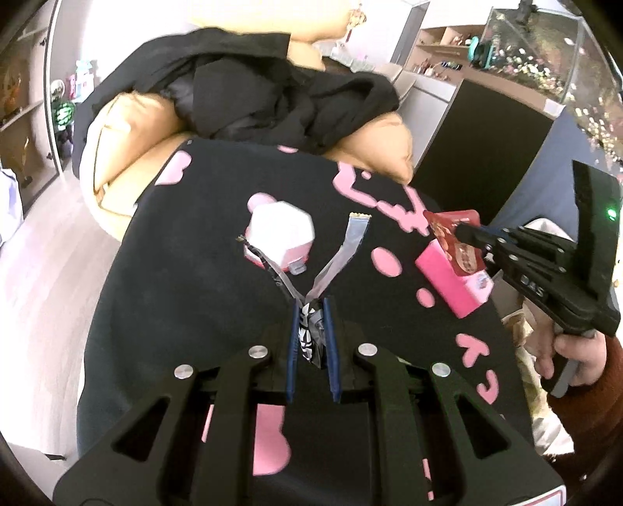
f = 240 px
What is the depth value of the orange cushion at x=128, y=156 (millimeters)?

303mm

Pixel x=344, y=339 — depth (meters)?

0.085m

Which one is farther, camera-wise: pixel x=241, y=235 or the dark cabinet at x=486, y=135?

the dark cabinet at x=486, y=135

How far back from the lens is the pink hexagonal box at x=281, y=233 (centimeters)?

21.3cm

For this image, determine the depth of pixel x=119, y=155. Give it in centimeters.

28.5cm

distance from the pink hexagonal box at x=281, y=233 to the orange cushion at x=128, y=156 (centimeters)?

33.4cm

